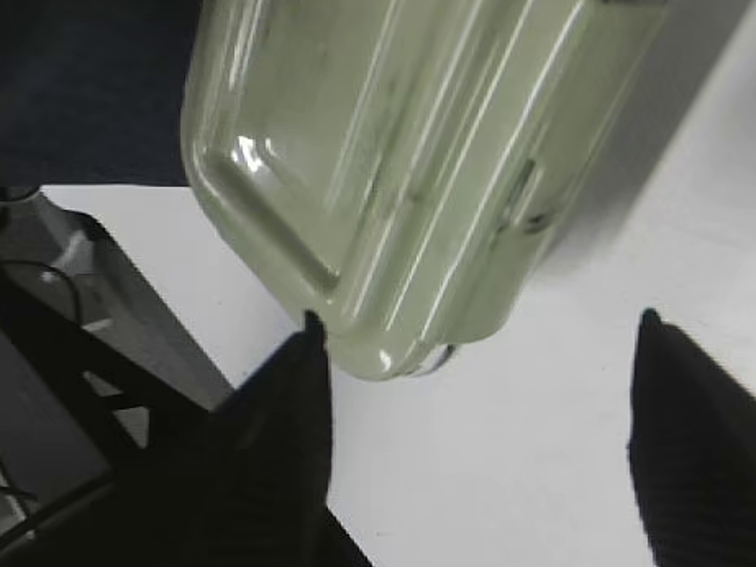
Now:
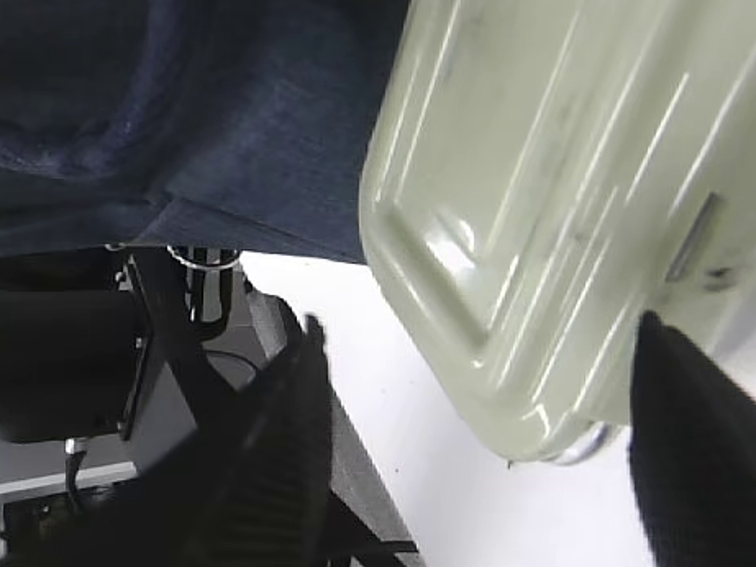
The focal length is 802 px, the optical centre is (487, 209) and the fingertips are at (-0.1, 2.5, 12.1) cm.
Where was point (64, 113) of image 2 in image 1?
out of view
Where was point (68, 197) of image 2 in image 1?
out of view
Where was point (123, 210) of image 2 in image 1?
out of view
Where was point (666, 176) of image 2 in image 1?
[489, 150]
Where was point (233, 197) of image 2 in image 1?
[30, 137]
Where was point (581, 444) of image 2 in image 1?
[431, 359]
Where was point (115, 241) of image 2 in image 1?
out of view
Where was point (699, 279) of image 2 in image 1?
[521, 226]
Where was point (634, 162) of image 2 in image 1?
[461, 137]
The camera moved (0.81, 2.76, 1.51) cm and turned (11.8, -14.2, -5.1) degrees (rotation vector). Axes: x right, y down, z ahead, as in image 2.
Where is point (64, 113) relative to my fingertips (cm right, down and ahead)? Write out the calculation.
In image 1: out of view, so can't triangulate
Depth ≈ 21.3 cm
Right of the camera = (x - centre x) × depth / focal length = (64 - 487) × 21.3 / 802 = -11.2 cm
Down from the camera = (y - centre y) × depth / focal length = (113 - 209) × 21.3 / 802 = -2.5 cm
From the fingertips = (right, down, depth) - fingertips = (-11.2, -2.5, 21.3) - (-0.1, 2.5, 12.1) = (-11.1, -5.0, 9.2) cm
Would closing now pinch that exact spot? no
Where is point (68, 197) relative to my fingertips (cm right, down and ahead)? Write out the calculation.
In image 1: out of view, so can't triangulate
Depth ≈ 26.3 cm
Right of the camera = (x - centre x) × depth / focal length = (68 - 487) × 26.3 / 802 = -13.7 cm
Down from the camera = (y - centre y) × depth / focal length = (197 - 209) × 26.3 / 802 = -0.4 cm
From the fingertips = (right, down, depth) - fingertips = (-13.7, -0.4, 26.3) - (-0.1, 2.5, 12.1) = (-13.6, -2.9, 14.2) cm
Would closing now pinch that exact spot? no
